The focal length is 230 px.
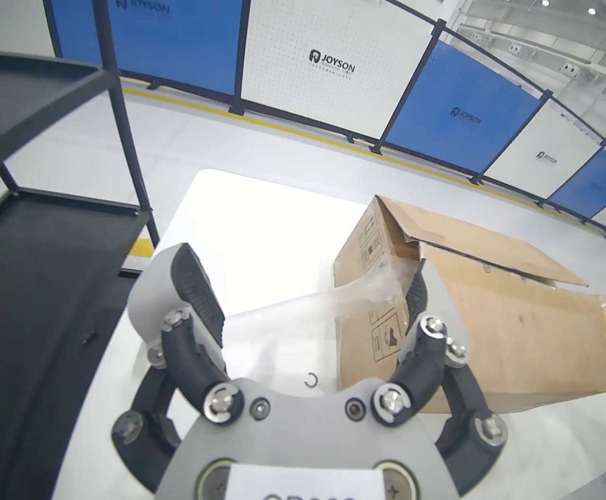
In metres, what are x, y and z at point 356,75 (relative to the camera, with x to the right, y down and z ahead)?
(0.422, -1.568, 1.962)

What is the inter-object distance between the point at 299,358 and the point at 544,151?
12.893 ft

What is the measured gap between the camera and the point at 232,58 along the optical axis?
180.4 centimetres

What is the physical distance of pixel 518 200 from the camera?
3.048 metres

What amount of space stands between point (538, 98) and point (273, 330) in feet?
11.410

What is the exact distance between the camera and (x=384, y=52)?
1.833 meters

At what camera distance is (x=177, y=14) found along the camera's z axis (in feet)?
5.116

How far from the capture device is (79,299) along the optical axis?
43.1cm

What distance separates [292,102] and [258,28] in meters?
0.594

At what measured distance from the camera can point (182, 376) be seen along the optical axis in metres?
0.068

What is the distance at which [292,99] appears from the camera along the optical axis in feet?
6.811

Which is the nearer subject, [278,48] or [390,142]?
[278,48]

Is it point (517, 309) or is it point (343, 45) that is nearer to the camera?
point (517, 309)

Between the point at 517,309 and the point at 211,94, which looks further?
the point at 211,94

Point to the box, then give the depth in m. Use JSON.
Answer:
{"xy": [492, 326], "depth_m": 0.195}

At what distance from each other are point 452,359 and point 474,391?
1.2 centimetres

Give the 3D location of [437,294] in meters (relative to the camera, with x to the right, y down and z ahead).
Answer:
(0.056, 0.019, 0.097)

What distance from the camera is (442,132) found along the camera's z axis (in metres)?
2.405
